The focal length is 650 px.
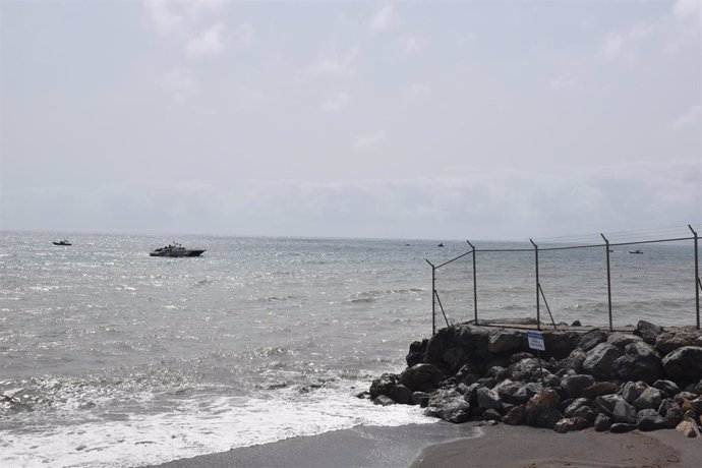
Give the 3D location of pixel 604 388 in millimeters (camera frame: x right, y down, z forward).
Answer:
(4676, 2839, 11914)

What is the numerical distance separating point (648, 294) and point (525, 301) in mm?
7491

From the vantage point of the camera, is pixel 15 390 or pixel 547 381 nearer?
pixel 547 381

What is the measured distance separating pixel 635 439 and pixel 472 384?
170 inches

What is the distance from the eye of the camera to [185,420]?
12602mm

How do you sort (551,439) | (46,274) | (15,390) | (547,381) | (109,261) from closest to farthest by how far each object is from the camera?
(551,439), (547,381), (15,390), (46,274), (109,261)

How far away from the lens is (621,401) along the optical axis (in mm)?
11125

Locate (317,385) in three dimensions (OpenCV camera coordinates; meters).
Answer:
(-0.82, 3.73, 15.98)

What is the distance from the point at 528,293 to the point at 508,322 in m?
20.3

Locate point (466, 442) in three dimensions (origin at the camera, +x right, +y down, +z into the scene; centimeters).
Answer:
(193, 348, 1080)

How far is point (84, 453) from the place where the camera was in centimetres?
1052

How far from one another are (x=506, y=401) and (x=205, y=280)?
4059cm

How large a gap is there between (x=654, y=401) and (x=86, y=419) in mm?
10540

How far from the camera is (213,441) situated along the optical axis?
1115 centimetres

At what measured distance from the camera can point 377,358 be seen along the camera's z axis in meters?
19.7

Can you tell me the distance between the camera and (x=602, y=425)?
35.6ft

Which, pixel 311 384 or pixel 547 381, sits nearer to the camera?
pixel 547 381

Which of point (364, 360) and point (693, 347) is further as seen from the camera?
point (364, 360)

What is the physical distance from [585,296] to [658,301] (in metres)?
4.62

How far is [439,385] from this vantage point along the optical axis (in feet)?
48.8

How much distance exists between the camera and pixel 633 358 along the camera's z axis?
12.5 meters

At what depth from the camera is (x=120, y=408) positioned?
13648 mm

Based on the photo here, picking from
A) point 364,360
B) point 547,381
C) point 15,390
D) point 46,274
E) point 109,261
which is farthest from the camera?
point 109,261
